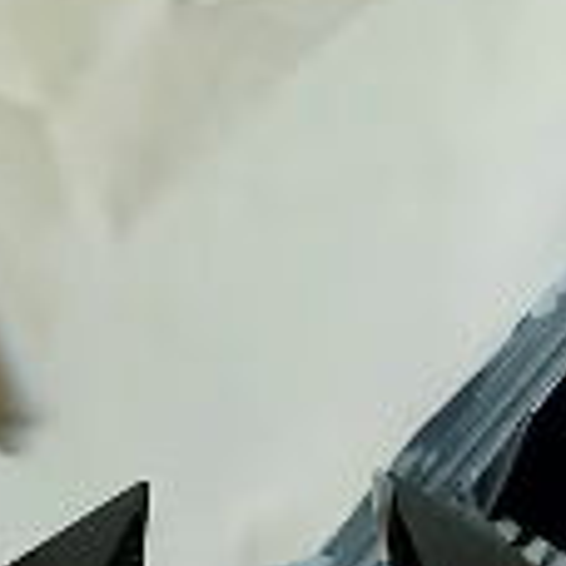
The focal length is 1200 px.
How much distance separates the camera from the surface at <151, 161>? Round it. 10 in
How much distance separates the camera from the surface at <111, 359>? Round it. 11 in
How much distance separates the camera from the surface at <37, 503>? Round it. 11 in
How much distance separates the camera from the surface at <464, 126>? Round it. 16 in
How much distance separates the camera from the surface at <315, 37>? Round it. 11 in
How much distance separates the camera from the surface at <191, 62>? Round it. 9 in
